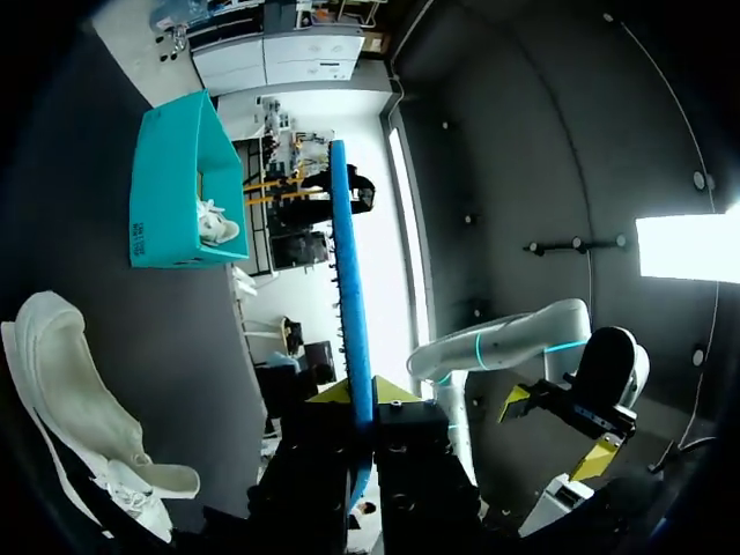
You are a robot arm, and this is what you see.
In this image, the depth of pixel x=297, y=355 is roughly 295 centimetres.
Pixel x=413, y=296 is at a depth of 346 centimetres.
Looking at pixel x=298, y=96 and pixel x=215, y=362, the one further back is pixel x=298, y=96.
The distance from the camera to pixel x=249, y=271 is 287 centimetres.
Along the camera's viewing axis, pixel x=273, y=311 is 296 centimetres out.
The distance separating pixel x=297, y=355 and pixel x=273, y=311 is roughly 64 centimetres.
